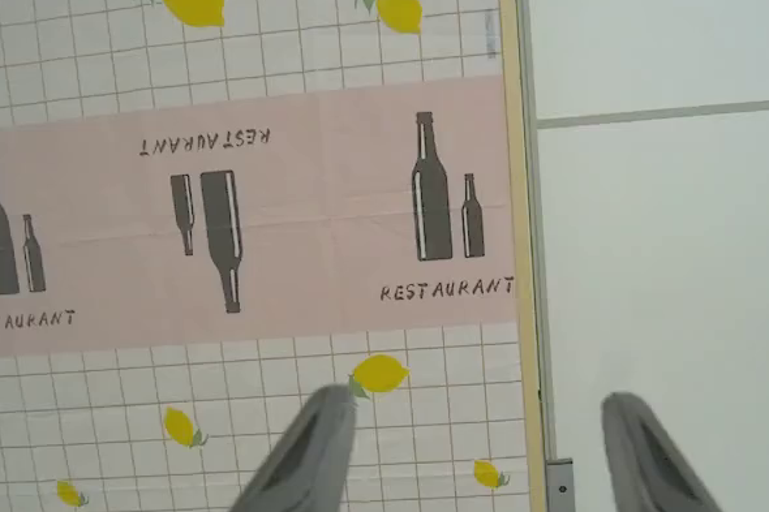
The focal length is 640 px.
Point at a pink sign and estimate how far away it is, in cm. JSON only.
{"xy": [293, 215], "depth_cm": 83.8}
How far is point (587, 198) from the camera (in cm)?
97.9
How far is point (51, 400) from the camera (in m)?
0.89
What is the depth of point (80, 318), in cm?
87.4
